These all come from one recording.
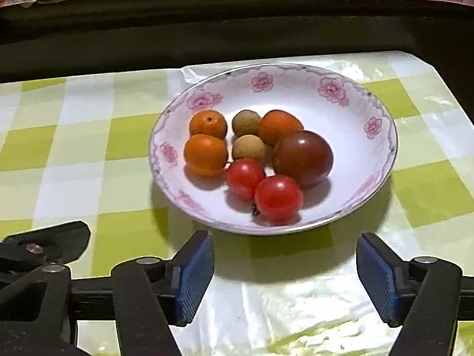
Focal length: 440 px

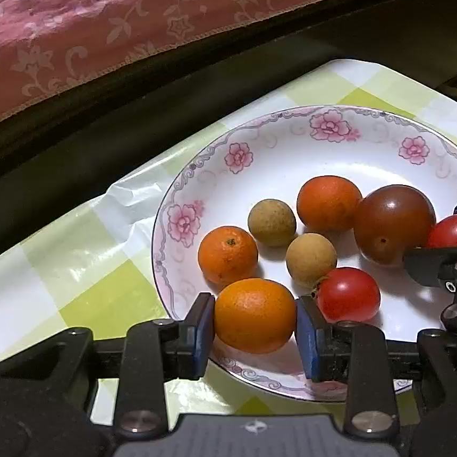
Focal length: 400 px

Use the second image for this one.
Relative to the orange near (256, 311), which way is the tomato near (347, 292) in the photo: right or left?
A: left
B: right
B
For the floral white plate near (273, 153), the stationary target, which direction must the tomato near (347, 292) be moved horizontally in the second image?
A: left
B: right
A
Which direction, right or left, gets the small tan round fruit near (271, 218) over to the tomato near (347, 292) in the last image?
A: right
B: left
A
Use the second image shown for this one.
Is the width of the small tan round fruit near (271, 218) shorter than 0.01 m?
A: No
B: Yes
A
